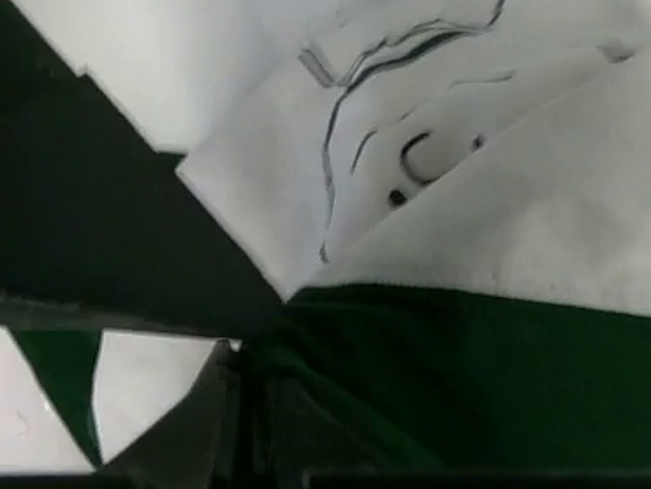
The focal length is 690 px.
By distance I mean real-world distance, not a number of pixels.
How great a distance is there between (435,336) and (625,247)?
0.050 m

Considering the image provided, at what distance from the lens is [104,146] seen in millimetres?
118

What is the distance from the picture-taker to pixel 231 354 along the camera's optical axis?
129 millimetres

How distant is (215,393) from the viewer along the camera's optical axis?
0.349 feet

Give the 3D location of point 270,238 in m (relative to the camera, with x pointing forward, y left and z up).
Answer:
(0.229, 0.019, 0.002)

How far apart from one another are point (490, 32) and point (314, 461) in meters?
0.165

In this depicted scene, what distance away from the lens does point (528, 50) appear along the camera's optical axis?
20.3cm

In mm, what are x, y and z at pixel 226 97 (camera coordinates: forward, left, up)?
(286, 42, 61)

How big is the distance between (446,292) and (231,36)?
0.167m

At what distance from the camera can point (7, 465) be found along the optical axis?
0.331 m

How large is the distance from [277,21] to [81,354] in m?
0.168

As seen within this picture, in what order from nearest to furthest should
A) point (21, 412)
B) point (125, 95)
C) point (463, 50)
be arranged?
point (463, 50)
point (125, 95)
point (21, 412)

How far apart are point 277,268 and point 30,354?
0.163m

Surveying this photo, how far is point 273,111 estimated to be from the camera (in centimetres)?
24.0

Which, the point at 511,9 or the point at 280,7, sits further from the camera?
the point at 280,7

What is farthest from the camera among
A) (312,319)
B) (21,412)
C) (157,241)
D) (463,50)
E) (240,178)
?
(21,412)

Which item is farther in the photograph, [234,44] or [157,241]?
[234,44]

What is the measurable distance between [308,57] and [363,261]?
0.331 feet

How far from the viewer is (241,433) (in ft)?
0.307

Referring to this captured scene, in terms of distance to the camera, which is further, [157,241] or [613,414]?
[613,414]

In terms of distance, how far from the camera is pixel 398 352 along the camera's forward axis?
157 millimetres

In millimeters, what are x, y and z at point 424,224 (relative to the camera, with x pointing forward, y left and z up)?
(170, -24, 5)

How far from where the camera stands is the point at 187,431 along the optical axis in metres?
0.090
